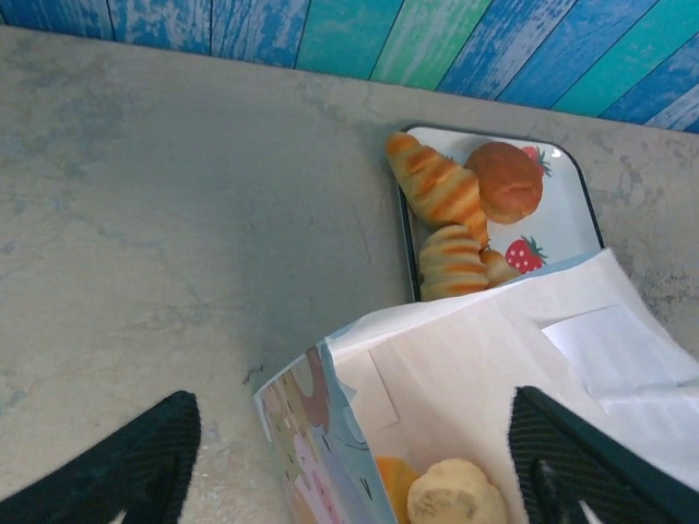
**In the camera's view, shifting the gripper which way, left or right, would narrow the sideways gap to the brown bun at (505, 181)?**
right

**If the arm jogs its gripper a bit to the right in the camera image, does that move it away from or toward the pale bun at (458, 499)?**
toward

